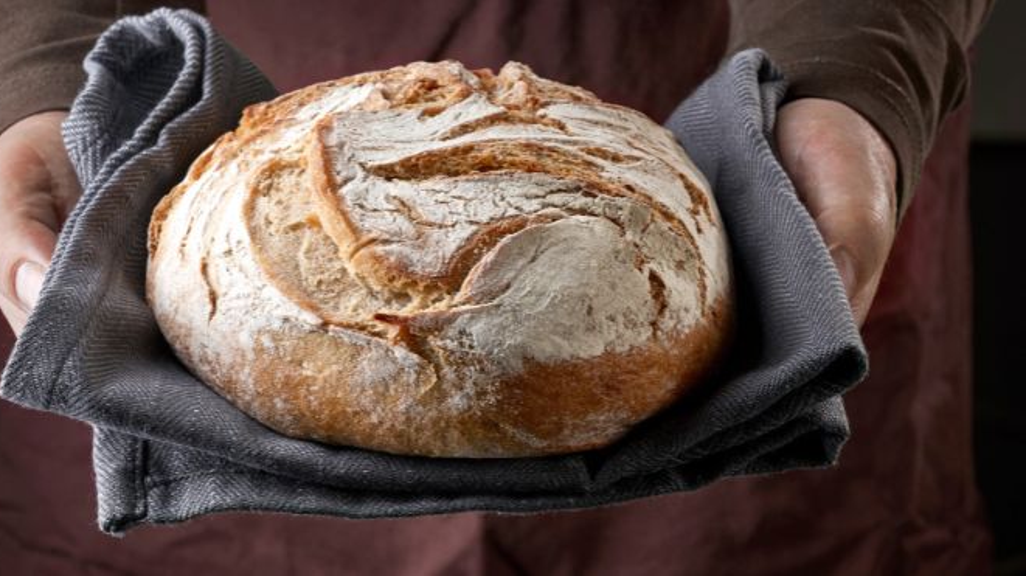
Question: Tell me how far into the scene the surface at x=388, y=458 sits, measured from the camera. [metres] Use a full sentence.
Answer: The depth at the surface at x=388, y=458 is 0.835 m.

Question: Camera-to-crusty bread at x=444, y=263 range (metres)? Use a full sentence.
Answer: The crusty bread at x=444, y=263 sits 0.828 m from the camera.

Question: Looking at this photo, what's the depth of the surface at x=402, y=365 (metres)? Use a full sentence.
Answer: From the lens, the surface at x=402, y=365 is about 0.822 m away.

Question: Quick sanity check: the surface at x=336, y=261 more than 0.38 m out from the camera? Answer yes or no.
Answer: Yes

